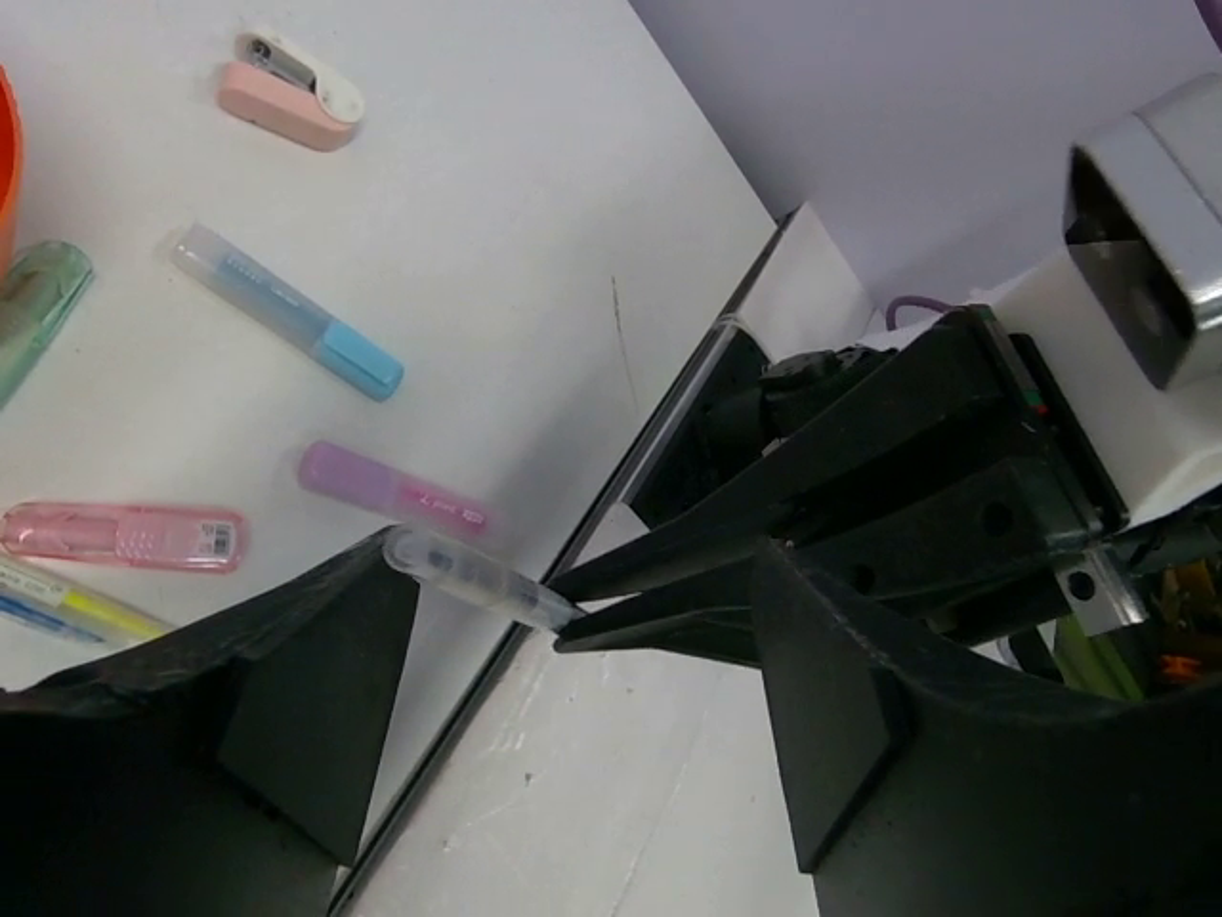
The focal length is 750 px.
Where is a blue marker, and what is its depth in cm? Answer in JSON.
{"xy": [287, 310], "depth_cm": 35.9}
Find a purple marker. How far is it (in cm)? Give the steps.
Pixel: (390, 493)
Edge pixels: (303, 460), (485, 522)
Span in the image = √((485 - 303)² + (522 - 460)²) = 192 px
Actual span ≈ 9.8 cm
Distance = focal length · actual span / span in the image = 750 · 9.8 / 192 = 38.3 cm
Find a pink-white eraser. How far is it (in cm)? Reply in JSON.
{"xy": [287, 92], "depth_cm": 36.8}
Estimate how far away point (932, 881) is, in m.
0.069
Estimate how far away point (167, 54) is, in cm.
35.8
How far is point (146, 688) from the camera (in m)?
0.069
